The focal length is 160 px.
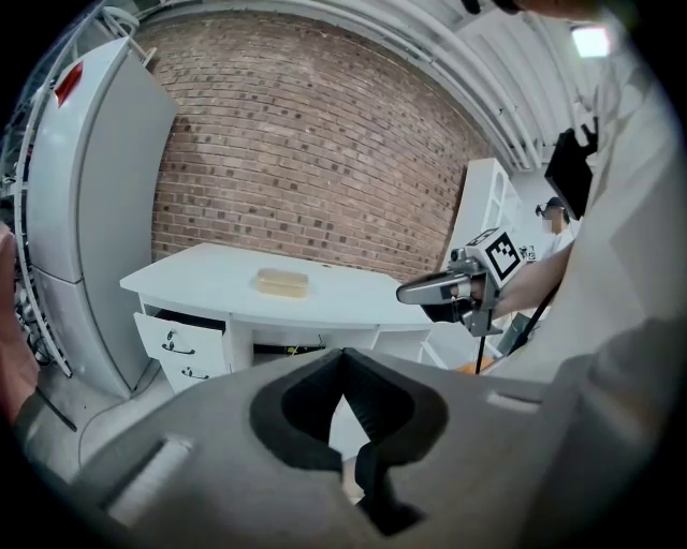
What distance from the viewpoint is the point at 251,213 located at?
0.79 m

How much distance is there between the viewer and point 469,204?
1106 millimetres

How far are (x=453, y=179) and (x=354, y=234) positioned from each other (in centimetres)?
107.9

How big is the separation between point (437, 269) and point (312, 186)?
1300 millimetres

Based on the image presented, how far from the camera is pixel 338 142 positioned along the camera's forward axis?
2.620 ft

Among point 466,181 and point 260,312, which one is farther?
point 466,181

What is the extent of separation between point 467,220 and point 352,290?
119.5 centimetres

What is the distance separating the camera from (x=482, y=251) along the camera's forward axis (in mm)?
177

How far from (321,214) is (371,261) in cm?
47.4

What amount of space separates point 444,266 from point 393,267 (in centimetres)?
57.2

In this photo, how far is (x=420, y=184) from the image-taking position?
42.08 inches

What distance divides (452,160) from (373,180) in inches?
34.46

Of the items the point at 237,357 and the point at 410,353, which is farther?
the point at 410,353

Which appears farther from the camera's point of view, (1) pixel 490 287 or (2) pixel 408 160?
(2) pixel 408 160

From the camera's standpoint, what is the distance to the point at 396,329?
527 millimetres

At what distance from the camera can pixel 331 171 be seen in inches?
33.40

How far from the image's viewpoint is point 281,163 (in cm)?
74.8

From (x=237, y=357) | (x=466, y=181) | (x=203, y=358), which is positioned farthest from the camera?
(x=466, y=181)

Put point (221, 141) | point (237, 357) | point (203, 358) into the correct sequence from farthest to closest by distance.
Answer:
1. point (221, 141)
2. point (237, 357)
3. point (203, 358)

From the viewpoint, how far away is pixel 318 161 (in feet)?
2.65

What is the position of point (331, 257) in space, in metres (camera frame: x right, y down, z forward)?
(-0.083, -0.091, 1.029)

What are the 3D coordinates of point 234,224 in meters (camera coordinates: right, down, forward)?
(-0.600, -0.260, 0.771)

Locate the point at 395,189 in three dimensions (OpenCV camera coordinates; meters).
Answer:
(0.354, -0.571, 1.016)
